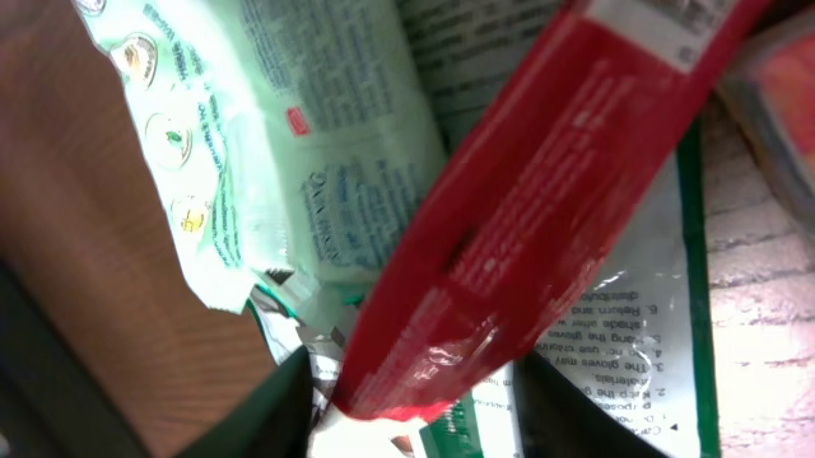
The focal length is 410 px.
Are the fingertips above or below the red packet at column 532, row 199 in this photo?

below

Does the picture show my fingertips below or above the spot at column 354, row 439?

above

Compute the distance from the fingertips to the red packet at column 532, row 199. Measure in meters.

0.056

